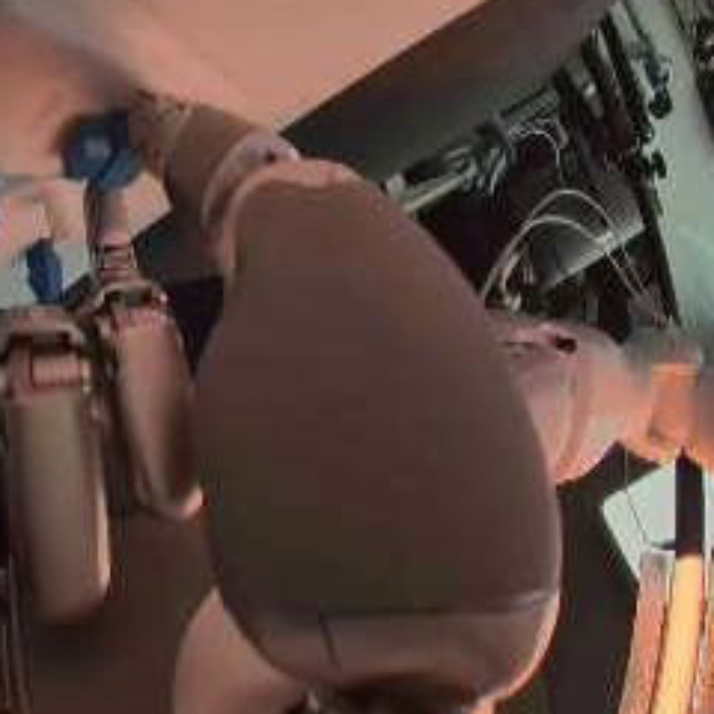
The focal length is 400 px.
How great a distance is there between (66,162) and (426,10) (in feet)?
0.503

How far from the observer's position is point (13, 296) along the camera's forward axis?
182 mm

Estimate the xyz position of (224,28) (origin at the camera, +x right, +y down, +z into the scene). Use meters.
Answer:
(-0.033, -0.073, 0.090)

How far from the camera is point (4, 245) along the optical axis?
12.7 centimetres

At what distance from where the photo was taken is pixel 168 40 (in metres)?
0.083

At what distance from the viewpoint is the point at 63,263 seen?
18.7cm

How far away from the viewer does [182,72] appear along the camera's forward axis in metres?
0.098

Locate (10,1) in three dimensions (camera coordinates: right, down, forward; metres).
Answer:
(-0.062, -0.054, 0.041)

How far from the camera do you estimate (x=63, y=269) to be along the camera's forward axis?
19.5cm

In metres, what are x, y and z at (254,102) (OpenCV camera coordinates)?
(-0.038, -0.083, 0.145)

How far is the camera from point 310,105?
182 mm

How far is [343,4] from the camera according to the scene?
0.369 feet

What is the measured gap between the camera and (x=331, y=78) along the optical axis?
0.165 meters
